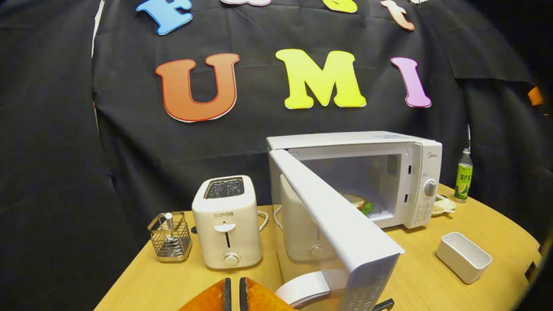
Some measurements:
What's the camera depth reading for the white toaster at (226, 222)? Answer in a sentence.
The white toaster at (226, 222) is at a depth of 33.6 centimetres.
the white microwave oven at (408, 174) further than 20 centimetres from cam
yes
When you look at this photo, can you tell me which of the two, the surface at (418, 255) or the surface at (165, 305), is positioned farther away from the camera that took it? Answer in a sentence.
Given the surface at (418, 255) and the surface at (165, 305), the farther one from the lens is the surface at (418, 255).
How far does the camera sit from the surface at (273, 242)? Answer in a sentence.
The depth of the surface at (273, 242) is 45.9 centimetres.
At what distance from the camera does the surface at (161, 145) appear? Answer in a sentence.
The surface at (161, 145) is at a depth of 66.9 centimetres.
